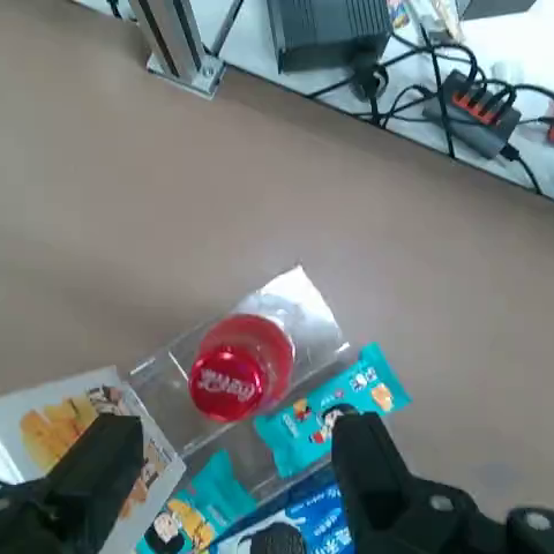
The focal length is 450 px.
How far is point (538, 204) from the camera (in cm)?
49.2
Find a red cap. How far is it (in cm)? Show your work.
Pixel: (227, 383)
Endpoints: (189, 383), (267, 383)
Apparent size = 267 - 189 = 78 px
Physical size ≈ 2.8 cm
Depth = focal length · physical size / apparent size = 450 · 2.8 / 78 = 16.2 cm
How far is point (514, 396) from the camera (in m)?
0.478
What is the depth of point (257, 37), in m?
0.514
